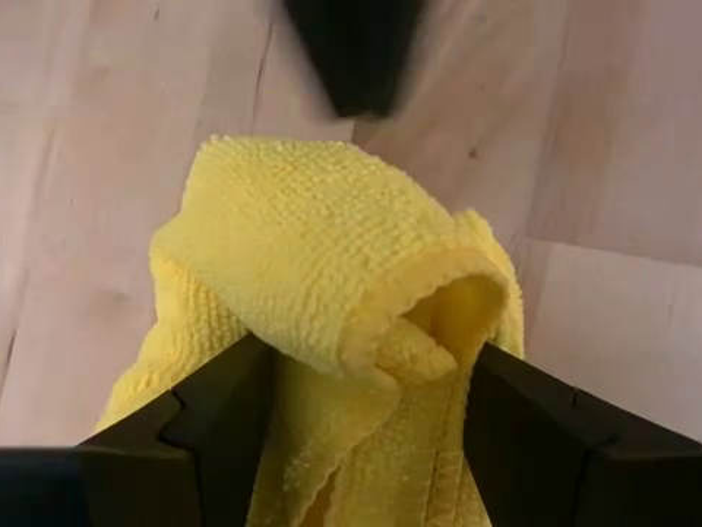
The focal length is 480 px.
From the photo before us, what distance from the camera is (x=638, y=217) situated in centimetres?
9.6

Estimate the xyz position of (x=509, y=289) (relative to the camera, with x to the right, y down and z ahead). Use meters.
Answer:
(0.029, 0.005, 0.091)

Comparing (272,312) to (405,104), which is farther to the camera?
(405,104)

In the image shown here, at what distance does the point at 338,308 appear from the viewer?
75 mm

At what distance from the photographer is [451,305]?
0.092m

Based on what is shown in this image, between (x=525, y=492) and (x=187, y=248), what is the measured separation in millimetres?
74

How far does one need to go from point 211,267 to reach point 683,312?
9.1 cm

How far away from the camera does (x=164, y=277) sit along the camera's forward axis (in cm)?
9.9

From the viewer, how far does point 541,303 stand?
0.099m

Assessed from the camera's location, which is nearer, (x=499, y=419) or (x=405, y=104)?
(x=499, y=419)

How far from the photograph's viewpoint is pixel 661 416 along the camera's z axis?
9.5cm

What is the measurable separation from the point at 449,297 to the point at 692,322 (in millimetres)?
47

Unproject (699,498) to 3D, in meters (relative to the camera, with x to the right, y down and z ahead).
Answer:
(0.033, 0.022, 0.047)

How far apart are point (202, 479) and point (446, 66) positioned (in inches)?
3.61

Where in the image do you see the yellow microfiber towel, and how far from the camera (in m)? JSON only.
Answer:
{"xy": [338, 294], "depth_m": 0.075}

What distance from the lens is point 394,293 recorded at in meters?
0.076

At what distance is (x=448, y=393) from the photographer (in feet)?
0.305
